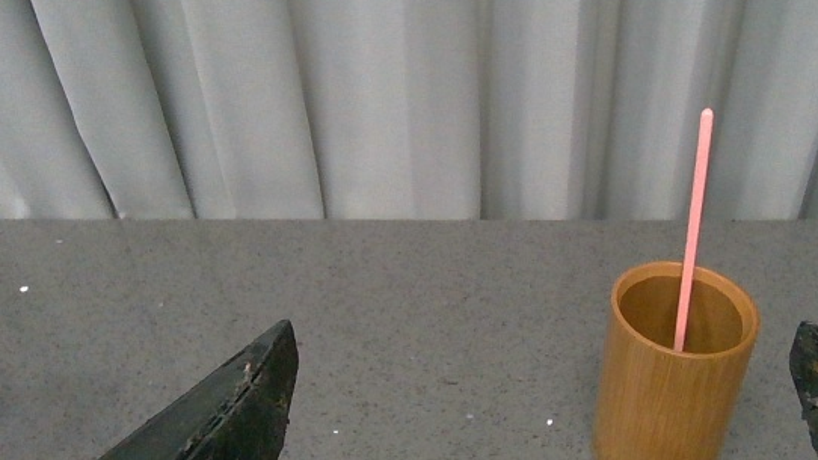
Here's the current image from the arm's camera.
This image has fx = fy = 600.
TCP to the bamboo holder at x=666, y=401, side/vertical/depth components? right 3.6 inches, down 7.4 inches and forward 6.0 inches
